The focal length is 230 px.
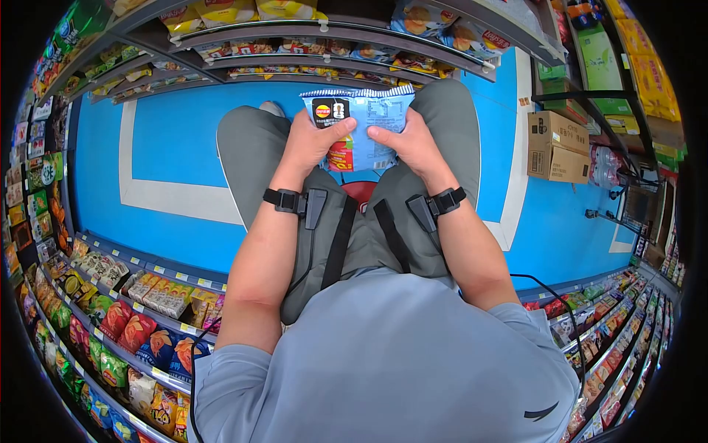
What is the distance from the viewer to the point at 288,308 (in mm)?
397

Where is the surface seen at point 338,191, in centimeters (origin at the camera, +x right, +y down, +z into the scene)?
(-2.2, -4.7, 51.8)

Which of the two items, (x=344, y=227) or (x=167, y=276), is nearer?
(x=344, y=227)

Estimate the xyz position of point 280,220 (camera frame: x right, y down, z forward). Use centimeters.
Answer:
(-10.7, 1.3, 34.4)

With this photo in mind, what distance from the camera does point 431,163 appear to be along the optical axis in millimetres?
338

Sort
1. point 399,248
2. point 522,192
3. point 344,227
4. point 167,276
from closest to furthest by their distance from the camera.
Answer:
point 399,248, point 344,227, point 167,276, point 522,192

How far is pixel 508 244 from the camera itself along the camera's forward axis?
1.159m

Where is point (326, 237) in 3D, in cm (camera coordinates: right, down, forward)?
(-4.2, 4.8, 43.2)

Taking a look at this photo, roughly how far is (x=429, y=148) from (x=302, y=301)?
13.80 inches

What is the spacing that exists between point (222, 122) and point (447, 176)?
422mm

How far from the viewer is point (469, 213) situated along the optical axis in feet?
1.132

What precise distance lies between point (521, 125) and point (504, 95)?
207 mm

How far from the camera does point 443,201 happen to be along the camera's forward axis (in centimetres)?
35.2

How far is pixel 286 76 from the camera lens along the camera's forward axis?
75.9 centimetres

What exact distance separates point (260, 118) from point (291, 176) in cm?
14.9

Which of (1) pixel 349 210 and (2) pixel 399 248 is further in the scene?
(1) pixel 349 210

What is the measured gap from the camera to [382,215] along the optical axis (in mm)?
483

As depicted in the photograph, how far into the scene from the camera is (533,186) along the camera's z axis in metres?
1.039

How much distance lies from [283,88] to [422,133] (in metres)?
0.748

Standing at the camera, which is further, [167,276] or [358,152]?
[167,276]

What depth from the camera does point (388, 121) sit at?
0.314 meters

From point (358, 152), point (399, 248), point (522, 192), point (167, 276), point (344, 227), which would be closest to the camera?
point (358, 152)

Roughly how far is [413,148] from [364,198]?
0.274 m
